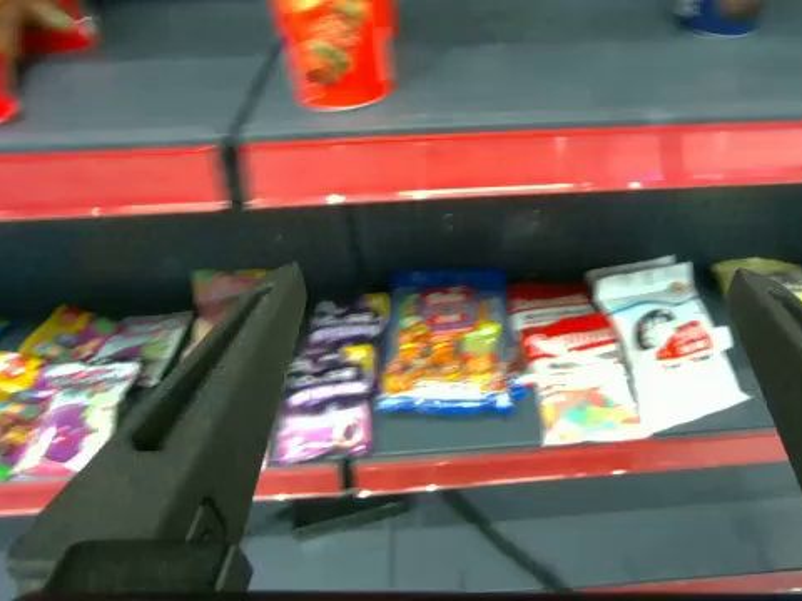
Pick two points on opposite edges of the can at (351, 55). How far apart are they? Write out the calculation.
Real size ~ 6.6 cm
Edges: (288, 55), (391, 55)
Apparent size = 391 - 288 = 103 px
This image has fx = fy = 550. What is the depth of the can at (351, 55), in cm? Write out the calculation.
Distance from the camera = focal length * real size / apparent size = 550 * 6.6 / 103 = 35.2 cm
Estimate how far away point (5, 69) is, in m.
0.40
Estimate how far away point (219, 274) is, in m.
0.78
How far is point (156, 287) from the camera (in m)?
0.80
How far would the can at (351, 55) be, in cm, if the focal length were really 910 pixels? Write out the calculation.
Distance from the camera = focal length * real size / apparent size = 910 * 6.6 / 103 = 58.3 cm
